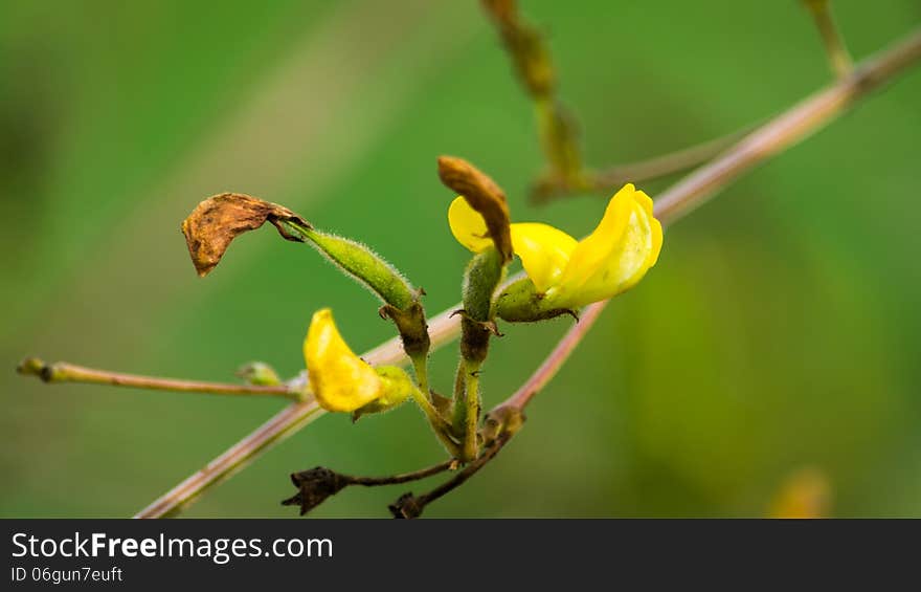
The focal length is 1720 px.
Camera-to-yellow flower seen at (571, 257) range? No need to be exact.
Answer: About 4 inches.
Checking: how far is point (611, 237) from my camera right now? No need to be exact.
Answer: About 4 inches.
How far is the plant stem seen at (144, 380) from me, looking through this camera? No need to be exact.
Answer: About 5 inches.
